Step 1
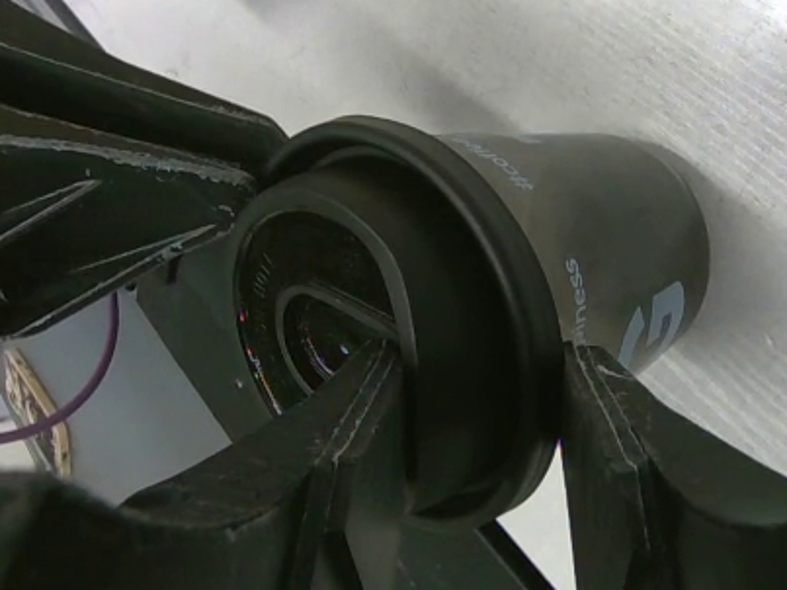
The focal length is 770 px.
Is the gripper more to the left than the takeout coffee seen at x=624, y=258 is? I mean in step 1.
Yep.

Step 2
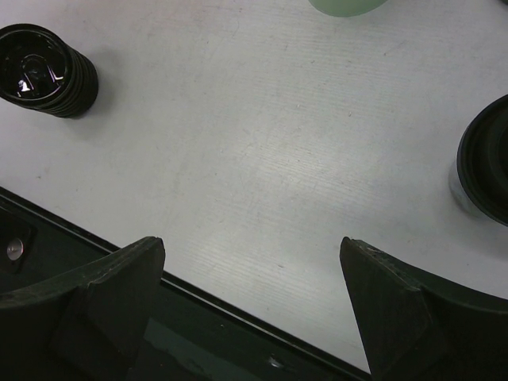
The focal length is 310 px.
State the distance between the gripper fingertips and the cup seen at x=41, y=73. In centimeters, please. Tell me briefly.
roughly 34.5 cm

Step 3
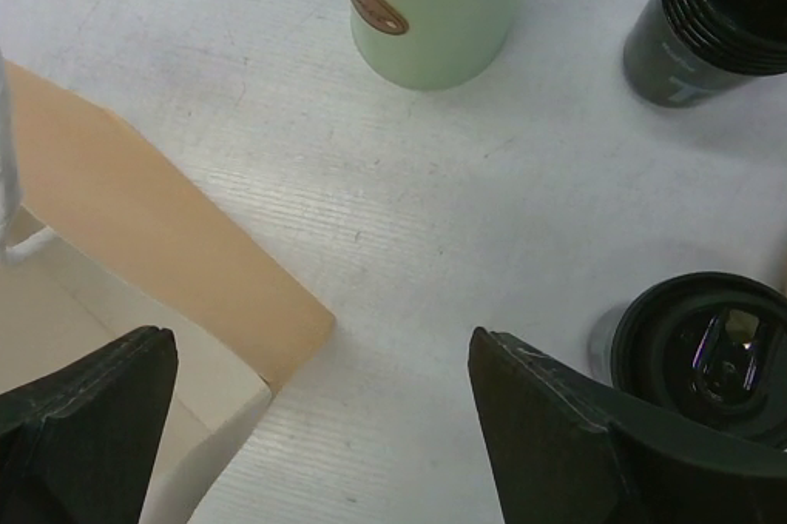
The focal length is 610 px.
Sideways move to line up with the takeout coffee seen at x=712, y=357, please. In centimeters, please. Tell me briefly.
17.6 cm to the right, roughly.

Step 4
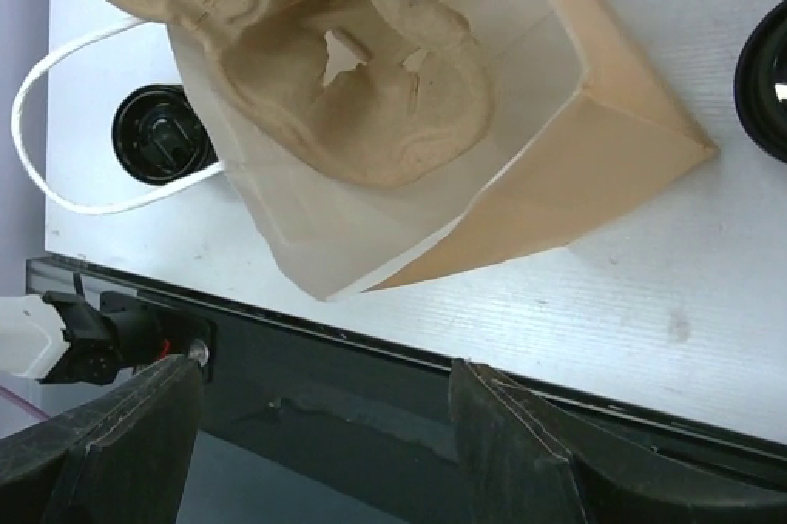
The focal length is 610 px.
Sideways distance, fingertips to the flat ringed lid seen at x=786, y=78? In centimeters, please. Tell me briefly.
Estimate: 20.0 cm to the right.

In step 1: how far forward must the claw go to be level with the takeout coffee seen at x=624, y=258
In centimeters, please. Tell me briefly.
Approx. 2.4 cm.

